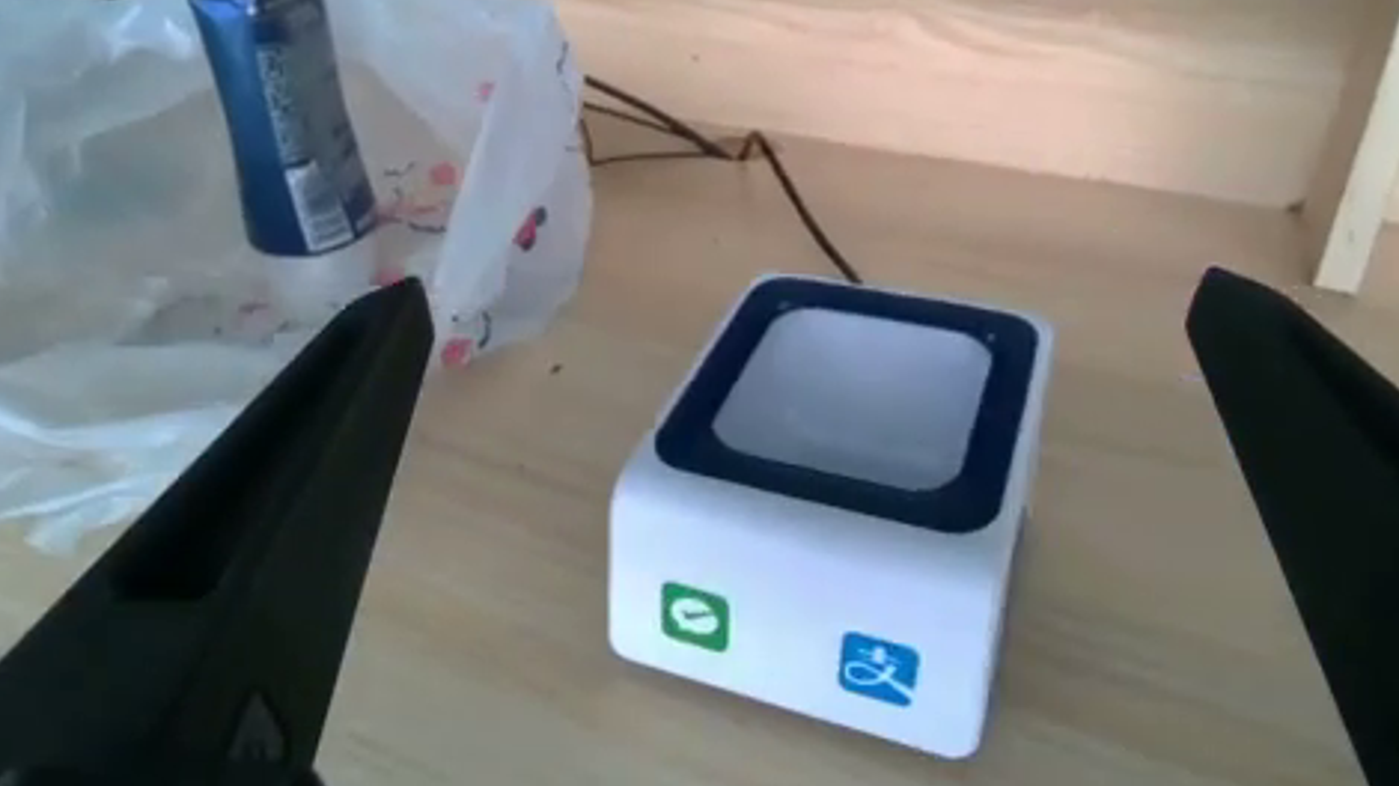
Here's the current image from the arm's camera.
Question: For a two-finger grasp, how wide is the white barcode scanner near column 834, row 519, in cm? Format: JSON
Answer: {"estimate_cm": 9.4}

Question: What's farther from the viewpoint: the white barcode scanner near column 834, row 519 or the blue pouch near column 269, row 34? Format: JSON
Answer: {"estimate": "blue pouch"}

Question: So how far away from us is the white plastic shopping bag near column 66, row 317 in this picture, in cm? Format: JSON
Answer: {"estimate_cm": 41.5}

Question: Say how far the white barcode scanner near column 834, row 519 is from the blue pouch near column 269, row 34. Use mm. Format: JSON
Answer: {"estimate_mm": 316}

